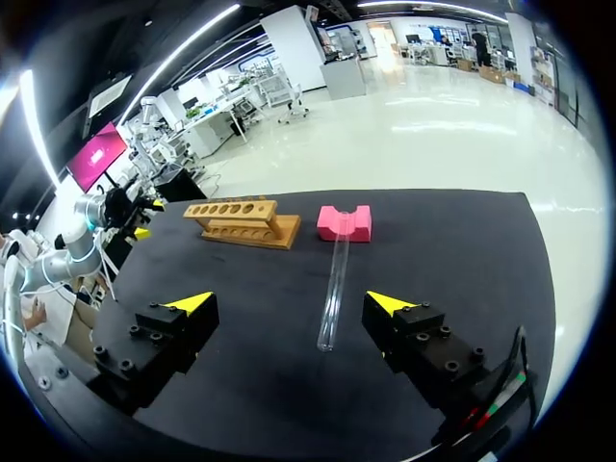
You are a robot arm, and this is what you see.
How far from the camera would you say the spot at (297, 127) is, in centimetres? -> 281.7
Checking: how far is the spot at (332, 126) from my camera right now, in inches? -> 96.6
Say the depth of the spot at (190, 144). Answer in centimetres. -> 339.0
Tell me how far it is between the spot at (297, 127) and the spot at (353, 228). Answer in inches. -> 114.7
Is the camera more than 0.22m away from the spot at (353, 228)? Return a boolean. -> True
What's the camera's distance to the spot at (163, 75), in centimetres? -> 336.3
